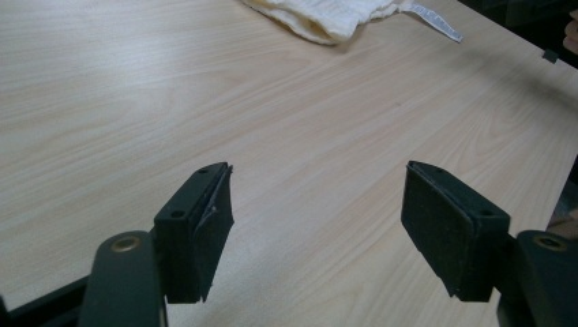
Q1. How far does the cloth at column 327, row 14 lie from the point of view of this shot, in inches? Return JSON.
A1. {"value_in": 13}

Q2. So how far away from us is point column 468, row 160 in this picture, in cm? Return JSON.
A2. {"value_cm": 25}

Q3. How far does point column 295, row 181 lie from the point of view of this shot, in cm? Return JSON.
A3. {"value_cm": 20}

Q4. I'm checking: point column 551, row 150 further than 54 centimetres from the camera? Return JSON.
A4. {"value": false}

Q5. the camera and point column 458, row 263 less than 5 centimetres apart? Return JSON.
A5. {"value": false}

